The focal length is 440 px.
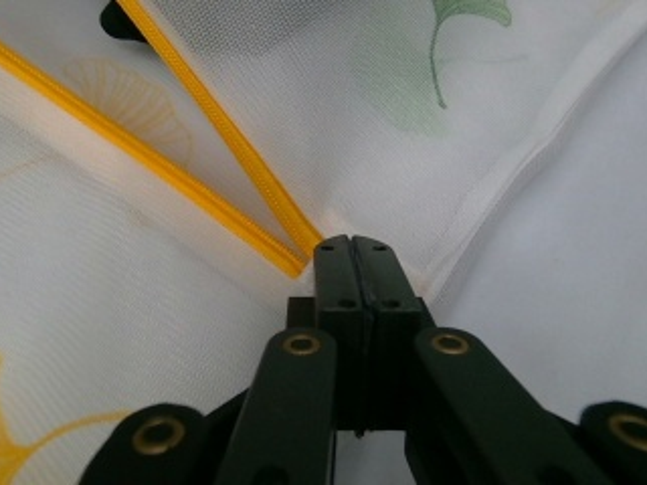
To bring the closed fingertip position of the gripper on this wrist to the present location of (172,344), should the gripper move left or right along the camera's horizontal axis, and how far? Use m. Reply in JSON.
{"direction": "left", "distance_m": 0.036}

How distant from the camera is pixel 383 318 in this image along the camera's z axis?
75 millimetres

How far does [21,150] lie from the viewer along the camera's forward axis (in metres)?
0.101

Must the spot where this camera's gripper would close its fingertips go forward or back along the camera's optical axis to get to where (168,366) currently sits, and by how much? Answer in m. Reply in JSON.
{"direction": "back", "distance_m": 0.026}

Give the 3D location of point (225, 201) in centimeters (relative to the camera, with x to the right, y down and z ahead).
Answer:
(-2.3, -1.0, 10.0)

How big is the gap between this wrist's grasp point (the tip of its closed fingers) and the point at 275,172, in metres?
0.037

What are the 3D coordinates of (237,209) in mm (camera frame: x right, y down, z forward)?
(-20, -8, 102)

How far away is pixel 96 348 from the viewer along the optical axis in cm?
9.4

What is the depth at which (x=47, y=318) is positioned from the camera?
0.103 metres

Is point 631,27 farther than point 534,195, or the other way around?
point 631,27

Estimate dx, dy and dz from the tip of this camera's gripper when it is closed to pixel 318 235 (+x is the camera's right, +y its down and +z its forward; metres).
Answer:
(-0.007, -0.008, -0.006)

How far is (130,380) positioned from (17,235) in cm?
5.6

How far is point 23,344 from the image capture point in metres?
0.100

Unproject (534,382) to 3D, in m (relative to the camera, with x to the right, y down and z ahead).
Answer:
(0.056, 0.038, 0.118)

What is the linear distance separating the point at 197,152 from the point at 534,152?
0.350 feet

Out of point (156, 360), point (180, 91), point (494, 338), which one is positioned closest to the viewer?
point (156, 360)

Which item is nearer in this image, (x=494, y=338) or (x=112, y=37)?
(x=494, y=338)

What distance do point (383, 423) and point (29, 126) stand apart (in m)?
0.101

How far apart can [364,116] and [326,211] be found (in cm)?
3.8

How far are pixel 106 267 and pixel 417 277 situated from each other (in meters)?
0.069

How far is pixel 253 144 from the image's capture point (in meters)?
0.131

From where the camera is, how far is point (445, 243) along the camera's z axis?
0.127 meters

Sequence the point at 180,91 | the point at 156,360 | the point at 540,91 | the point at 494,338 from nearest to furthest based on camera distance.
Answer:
1. the point at 156,360
2. the point at 494,338
3. the point at 180,91
4. the point at 540,91

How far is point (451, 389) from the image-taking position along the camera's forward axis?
0.061 metres

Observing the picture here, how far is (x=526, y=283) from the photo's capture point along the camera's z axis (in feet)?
0.423

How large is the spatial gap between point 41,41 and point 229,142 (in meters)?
0.066
